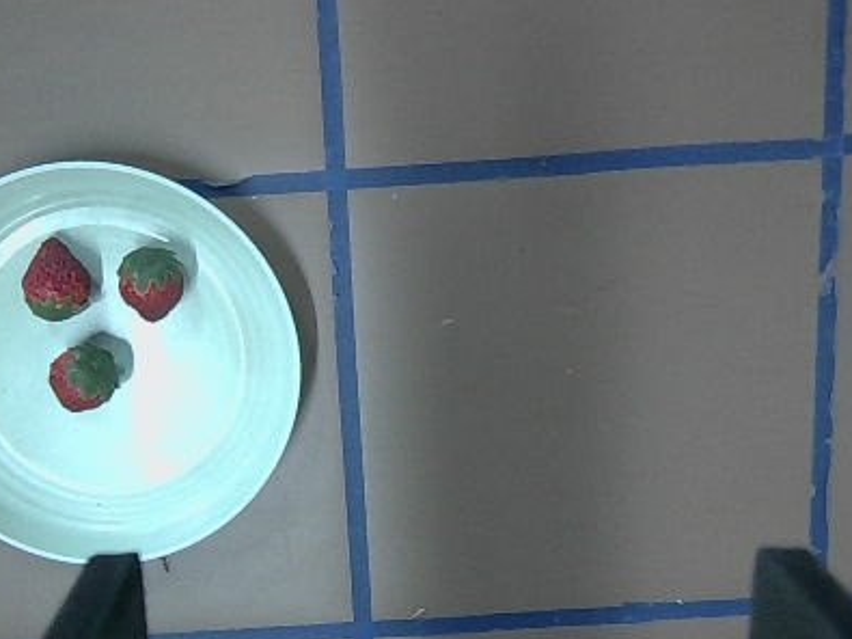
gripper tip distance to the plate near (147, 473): 38 centimetres.
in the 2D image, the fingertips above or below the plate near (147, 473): Below.
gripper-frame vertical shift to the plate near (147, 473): Down: 11 centimetres.
